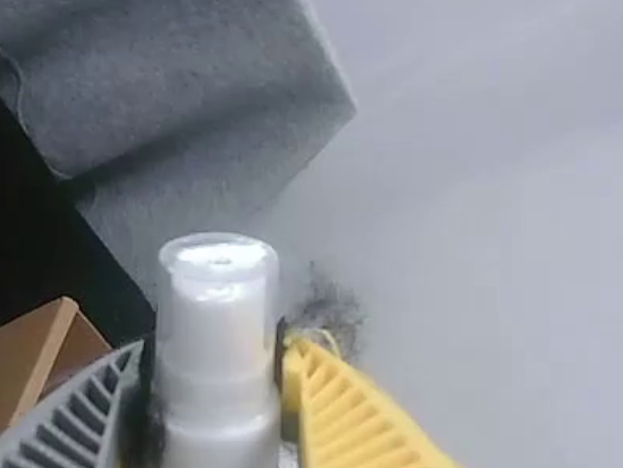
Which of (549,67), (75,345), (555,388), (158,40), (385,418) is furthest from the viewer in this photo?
(549,67)

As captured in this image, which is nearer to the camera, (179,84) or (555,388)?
(179,84)

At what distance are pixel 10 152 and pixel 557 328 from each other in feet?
2.77

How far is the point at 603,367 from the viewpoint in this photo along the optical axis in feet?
3.25

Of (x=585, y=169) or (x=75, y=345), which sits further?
(x=585, y=169)

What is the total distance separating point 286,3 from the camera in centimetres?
55.8

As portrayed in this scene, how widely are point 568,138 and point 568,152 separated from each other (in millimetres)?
26

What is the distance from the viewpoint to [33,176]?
443 mm

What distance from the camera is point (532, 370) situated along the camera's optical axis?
1042mm

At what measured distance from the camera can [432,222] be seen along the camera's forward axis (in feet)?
4.18

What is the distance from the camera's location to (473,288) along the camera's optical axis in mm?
1170

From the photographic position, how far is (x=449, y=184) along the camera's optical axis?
49.88 inches

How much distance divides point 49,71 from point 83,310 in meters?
0.26

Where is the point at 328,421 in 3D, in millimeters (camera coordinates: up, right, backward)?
(-28, 2, -107)

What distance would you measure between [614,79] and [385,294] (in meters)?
0.49

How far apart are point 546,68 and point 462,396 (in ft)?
1.76

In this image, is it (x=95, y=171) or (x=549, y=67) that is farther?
(x=549, y=67)

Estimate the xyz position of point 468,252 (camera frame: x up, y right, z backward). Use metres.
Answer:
(-0.030, 0.258, -1.207)

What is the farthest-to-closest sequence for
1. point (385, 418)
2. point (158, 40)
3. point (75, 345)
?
point (158, 40), point (75, 345), point (385, 418)

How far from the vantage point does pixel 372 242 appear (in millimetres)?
1319

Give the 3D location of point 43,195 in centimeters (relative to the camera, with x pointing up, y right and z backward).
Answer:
(2.5, -16.9, -44.3)

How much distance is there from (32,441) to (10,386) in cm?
20.7

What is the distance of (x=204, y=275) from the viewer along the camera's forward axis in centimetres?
11.3
